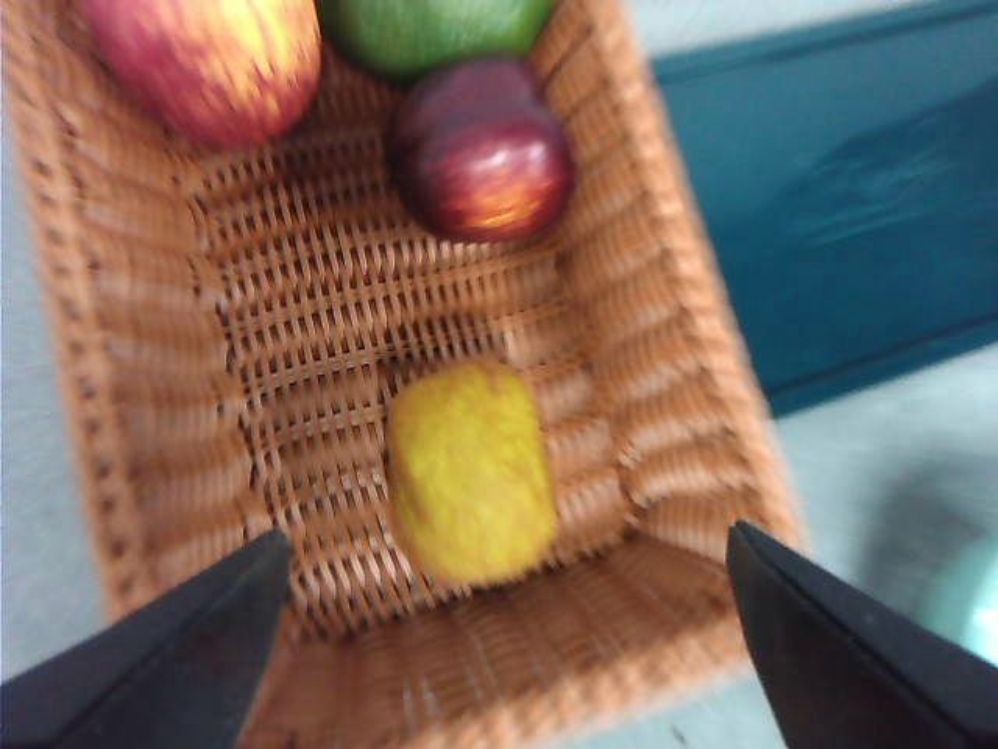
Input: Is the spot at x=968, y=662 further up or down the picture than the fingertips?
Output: down
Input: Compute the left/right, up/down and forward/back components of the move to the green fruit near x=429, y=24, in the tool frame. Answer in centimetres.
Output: 2.9 centimeters to the left, 9.8 centimeters up, 16.3 centimeters forward
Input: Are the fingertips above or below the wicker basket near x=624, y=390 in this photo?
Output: below
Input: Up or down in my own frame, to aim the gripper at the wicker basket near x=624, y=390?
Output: down
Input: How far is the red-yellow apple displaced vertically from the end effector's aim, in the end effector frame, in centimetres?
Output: 8.6 centimeters up
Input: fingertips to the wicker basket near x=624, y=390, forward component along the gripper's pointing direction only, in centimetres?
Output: 13.6 centimeters
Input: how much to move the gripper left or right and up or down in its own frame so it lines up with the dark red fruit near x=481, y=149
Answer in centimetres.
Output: 1.1 centimeters to the left, 5.9 centimeters up
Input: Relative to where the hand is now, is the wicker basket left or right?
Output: right
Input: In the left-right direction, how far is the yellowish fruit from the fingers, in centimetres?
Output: 1.4 centimeters to the left
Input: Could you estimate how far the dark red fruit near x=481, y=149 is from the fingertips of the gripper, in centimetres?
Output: 14.5 centimeters
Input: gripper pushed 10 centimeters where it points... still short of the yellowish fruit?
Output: no
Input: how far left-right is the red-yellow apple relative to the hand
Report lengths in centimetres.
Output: 9.3 centimeters to the left
